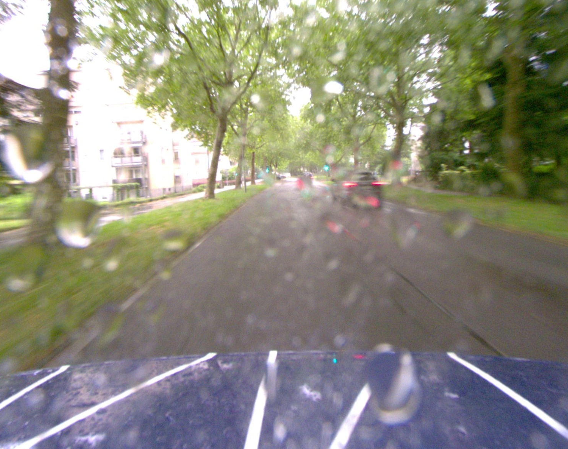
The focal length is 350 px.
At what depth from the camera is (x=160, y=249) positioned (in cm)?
737

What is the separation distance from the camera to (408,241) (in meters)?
8.10

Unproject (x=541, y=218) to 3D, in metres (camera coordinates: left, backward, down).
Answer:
(-6.92, -9.62, -0.21)

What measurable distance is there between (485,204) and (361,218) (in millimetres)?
4898

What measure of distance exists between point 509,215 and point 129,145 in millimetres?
39242

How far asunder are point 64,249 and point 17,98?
796 cm

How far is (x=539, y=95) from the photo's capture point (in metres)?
12.5

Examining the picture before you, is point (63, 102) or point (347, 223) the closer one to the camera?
point (63, 102)

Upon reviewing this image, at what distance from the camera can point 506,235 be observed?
858 cm

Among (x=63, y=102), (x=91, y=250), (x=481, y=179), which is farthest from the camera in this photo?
(x=481, y=179)

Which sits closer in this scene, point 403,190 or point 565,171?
point 565,171

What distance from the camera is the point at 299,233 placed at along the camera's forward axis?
31.1 feet

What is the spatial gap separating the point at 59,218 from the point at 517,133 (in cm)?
1516

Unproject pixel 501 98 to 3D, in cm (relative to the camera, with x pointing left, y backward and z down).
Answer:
(-1164, -1820, -678)

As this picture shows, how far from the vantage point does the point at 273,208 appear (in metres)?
16.7

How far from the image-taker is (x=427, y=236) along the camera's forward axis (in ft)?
28.2

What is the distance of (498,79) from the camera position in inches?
772

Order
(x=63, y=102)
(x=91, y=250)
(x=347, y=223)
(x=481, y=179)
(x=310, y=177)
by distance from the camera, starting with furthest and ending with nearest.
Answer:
(x=310, y=177)
(x=481, y=179)
(x=347, y=223)
(x=91, y=250)
(x=63, y=102)

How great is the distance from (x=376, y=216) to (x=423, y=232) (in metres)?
3.23

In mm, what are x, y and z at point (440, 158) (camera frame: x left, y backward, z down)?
(-13882, -30769, -5959)

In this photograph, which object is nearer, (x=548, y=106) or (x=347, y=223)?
(x=347, y=223)

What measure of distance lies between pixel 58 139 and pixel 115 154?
3780 cm

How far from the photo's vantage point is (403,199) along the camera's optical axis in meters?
17.0
